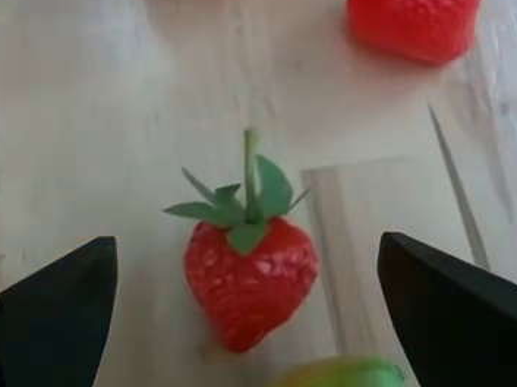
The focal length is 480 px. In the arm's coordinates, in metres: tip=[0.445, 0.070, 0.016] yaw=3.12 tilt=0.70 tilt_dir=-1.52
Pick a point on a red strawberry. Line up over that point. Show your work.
Red strawberry: pixel (251, 257)
Going straight down, the gripper lands at: (260, 262)
Error right in the image ≈ -0.002 m
Error up in the image ≈ 0.001 m
Image right, in the arm's axes = (cos(yaw), sin(yaw)) = (cos(3.12), sin(3.12)) = (-1.000, 0.022)
Image up, in the arm's axes = (-sin(yaw), cos(yaw)) = (-0.022, -1.000)
Move = error right * image right + error up * image up = -0.002 * (-1.000, 0.022) + 0.001 * (-0.022, -1.000) = (0.002, -0.001) m
Goal = tip + move = (0.445, 0.070) + (0.002, -0.001) = (0.447, 0.069) m
Distance to move = sqrt(0.002^2 + (-0.001)^2) = 0.002 m
Lined up to begin with (within 0.02 m)? 0.002 < 0.02, so yes
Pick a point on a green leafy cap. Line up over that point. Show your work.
Green leafy cap: pixel (221, 211)
Going straight down, the gripper lands at: (260, 262)
Error right in the image ≈ -0.009 m
Error up in the image ≈ 0.013 m
Image right, in the arm's axes = (cos(yaw), sin(yaw)) = (cos(3.12), sin(3.12)) = (-1.000, 0.022)
Image up, in the arm's axes = (-sin(yaw), cos(yaw)) = (-0.022, -1.000)
Move = error right * image right + error up * image up = -0.009 * (-1.000, 0.022) + 0.013 * (-0.022, -1.000) = (0.009, -0.013) m
Goal = tip + move = (0.445, 0.070) + (0.009, -0.013) = (0.454, 0.057) m
Distance to move = sqrt(0.009^2 + (-0.013)^2) = 0.016 m
Lined up to begin with (within 0.02 m)? 0.016 < 0.02, so yes
